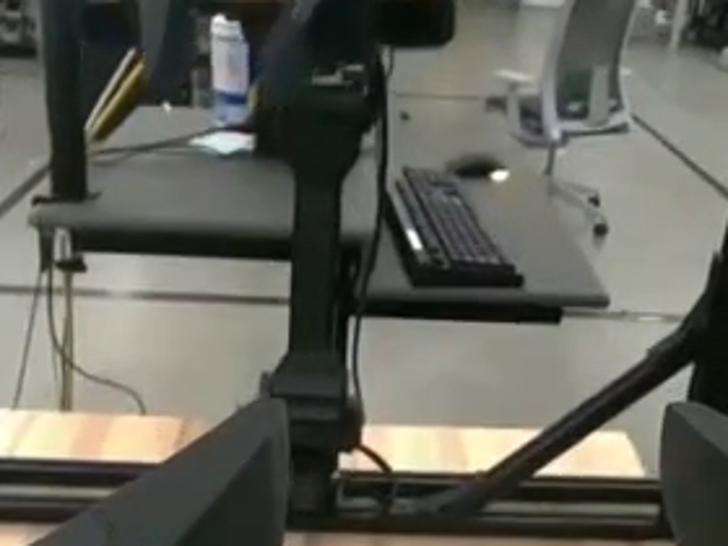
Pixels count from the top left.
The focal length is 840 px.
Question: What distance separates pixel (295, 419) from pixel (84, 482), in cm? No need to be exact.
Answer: Estimated: 26 cm.

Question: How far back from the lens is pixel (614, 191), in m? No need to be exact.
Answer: Depth: 4.26 m.

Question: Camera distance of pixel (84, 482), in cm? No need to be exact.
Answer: Around 84 cm.

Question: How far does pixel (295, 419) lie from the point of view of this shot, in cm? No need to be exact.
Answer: It's 72 cm away.

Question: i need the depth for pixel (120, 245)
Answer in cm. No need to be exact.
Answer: Maybe 118 cm.

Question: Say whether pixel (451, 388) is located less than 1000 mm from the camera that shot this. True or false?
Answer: False.

